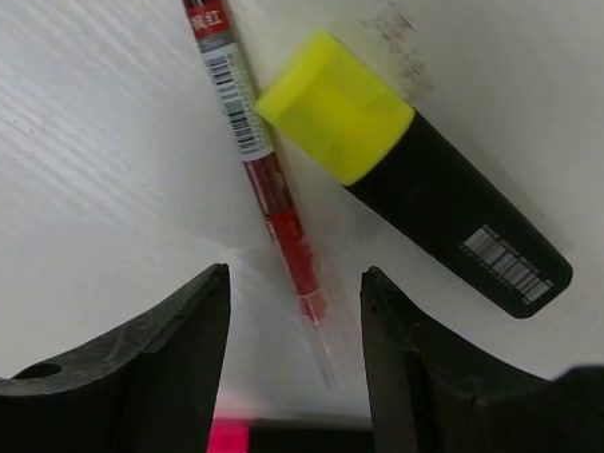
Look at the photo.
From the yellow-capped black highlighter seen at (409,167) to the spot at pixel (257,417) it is 10.9 cm.
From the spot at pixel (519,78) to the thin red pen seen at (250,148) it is 7.4 cm.
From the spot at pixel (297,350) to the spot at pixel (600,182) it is 10.8 cm.
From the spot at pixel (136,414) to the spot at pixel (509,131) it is 11.9 cm.
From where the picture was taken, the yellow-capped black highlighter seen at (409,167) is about 13.3 cm away.
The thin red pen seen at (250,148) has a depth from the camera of 14.0 cm.
